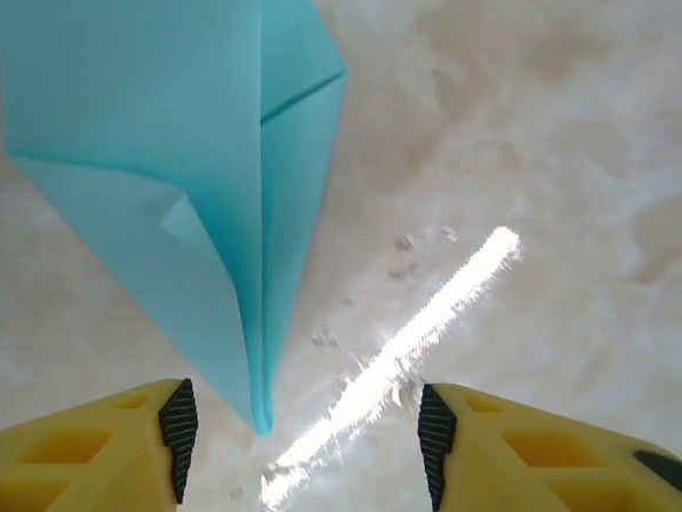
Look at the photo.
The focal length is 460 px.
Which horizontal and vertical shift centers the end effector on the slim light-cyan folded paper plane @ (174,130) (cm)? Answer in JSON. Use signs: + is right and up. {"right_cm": -4.3, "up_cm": 3.9}
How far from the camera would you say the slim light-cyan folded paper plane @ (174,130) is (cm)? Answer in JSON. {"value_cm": 14.7}
